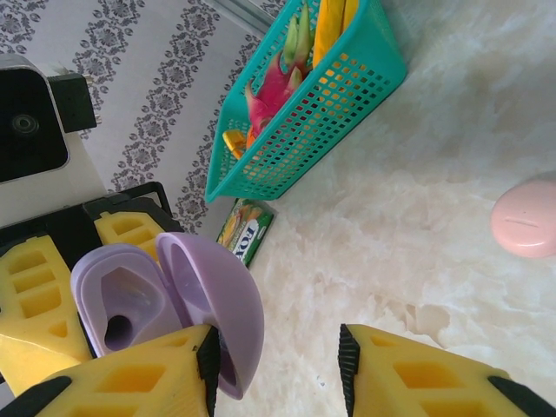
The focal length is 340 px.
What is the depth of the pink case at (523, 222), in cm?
21.7
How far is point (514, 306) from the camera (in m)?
0.213
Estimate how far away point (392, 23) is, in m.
0.449
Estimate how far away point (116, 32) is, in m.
0.636
